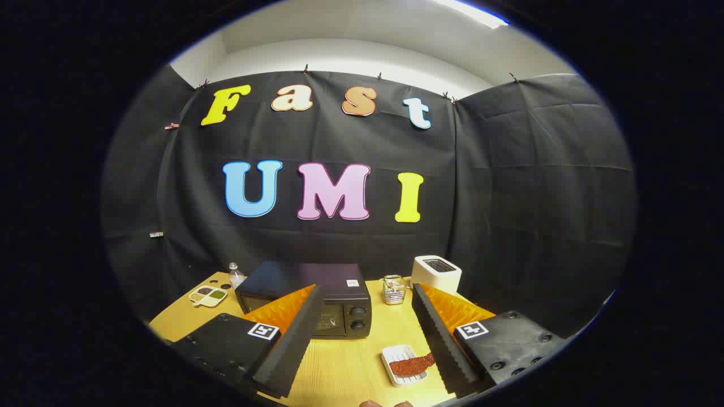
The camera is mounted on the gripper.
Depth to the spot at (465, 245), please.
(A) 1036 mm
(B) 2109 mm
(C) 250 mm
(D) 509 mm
(A)
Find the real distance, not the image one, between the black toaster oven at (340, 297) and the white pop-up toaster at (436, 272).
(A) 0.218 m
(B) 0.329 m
(B)
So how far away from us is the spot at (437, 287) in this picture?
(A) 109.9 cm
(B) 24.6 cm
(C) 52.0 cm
(C)
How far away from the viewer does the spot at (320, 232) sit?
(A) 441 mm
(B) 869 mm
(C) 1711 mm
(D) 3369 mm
(B)
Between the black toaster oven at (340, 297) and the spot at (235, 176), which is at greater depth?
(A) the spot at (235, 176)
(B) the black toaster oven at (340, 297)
(A)
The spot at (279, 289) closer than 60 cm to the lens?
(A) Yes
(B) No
(A)
